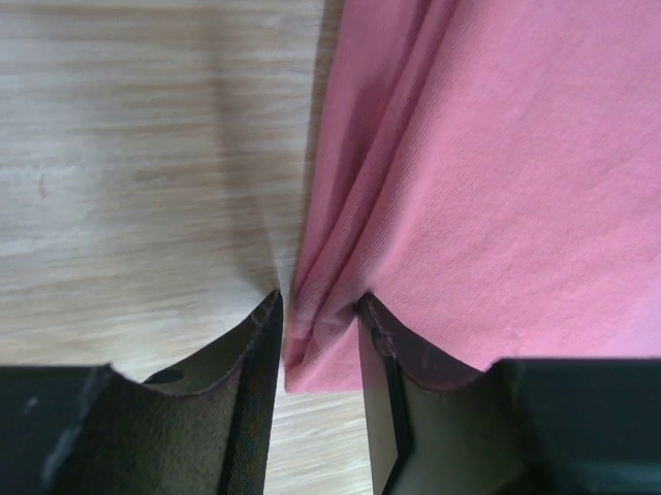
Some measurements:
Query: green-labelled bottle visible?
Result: No.
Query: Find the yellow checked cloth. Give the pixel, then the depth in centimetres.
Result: Not found.
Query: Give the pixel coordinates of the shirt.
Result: <496, 155>
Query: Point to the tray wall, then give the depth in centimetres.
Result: No tray wall in view.
